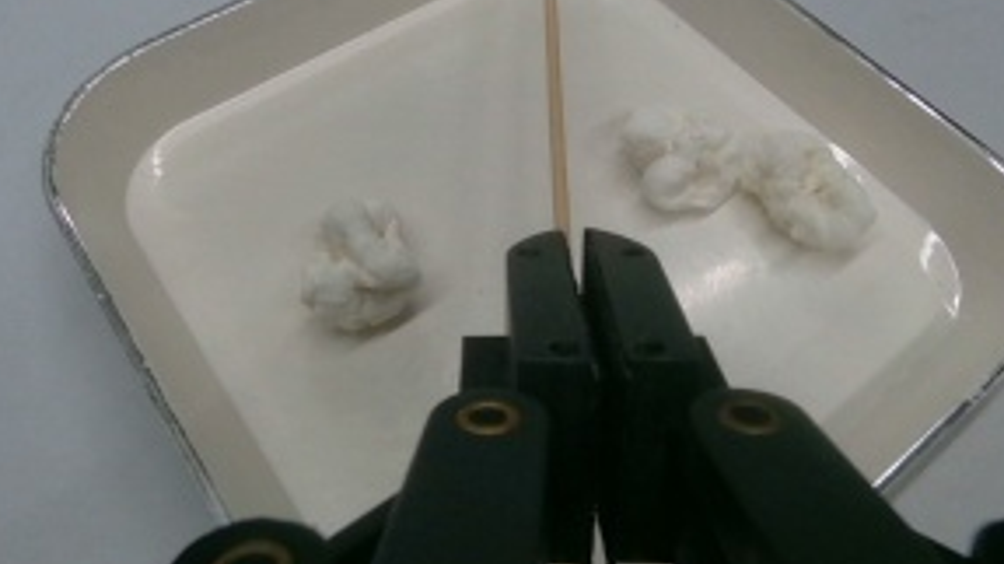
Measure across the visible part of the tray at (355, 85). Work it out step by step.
Actual size: about 17.4 cm
Edge pixels: (67, 232), (1002, 161)
Size in the image = sqrt((1002 - 67)^2 + (232 - 161)^2) = 938 px
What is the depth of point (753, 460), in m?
0.064
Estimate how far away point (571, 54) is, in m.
0.181
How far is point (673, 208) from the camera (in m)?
0.155
